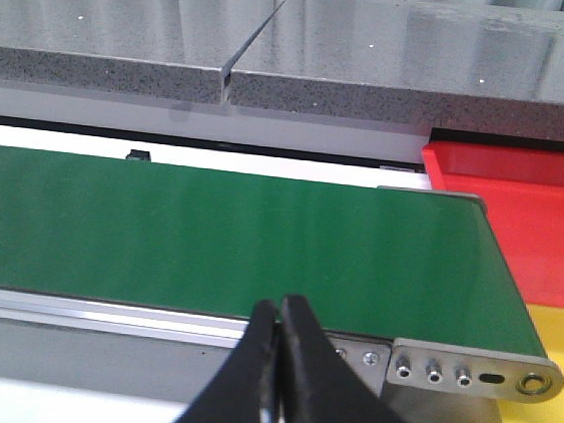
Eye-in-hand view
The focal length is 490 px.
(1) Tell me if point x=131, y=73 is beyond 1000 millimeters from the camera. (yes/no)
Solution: No
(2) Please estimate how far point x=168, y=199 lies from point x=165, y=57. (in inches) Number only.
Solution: 10.0
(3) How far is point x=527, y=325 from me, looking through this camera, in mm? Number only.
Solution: 257
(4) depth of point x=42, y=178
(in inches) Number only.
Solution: 13.6
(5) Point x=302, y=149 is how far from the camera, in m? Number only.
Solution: 0.561
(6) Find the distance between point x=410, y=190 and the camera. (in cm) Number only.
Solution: 36.7
